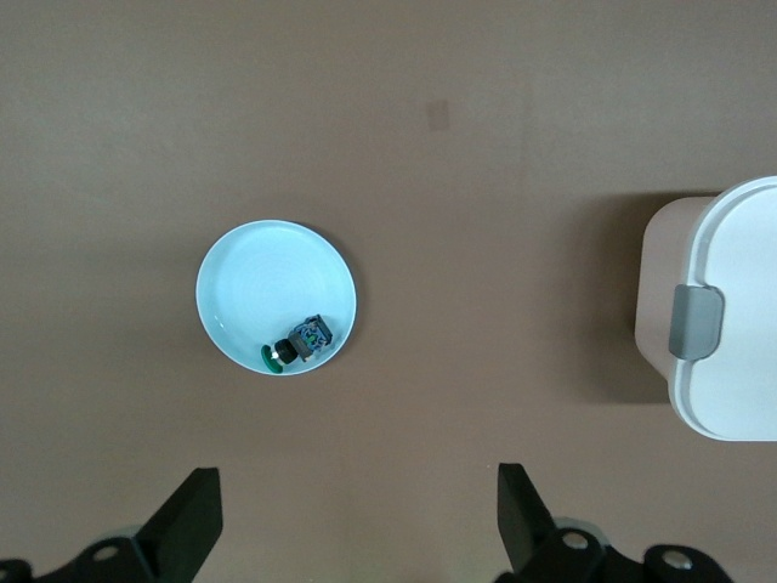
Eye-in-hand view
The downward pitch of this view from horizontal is 76°.
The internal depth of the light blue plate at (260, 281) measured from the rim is 0.7 inches.
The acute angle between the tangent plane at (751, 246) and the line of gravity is 89°.
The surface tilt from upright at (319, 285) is 88°.
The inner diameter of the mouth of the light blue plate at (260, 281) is 6.9 inches.
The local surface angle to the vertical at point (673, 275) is 13°.
